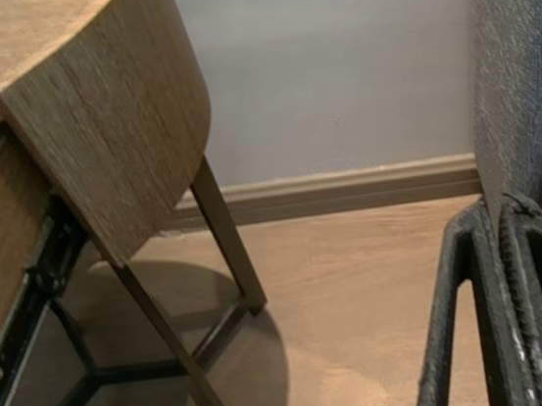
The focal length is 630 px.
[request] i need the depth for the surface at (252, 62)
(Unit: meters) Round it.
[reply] 0.83
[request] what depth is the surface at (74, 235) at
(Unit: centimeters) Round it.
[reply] 44
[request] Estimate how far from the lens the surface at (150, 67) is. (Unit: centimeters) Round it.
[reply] 42
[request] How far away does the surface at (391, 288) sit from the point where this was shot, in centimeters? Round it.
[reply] 96
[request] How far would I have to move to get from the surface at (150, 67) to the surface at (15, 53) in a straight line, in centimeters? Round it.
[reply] 8
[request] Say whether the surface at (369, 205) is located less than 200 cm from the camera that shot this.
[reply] Yes
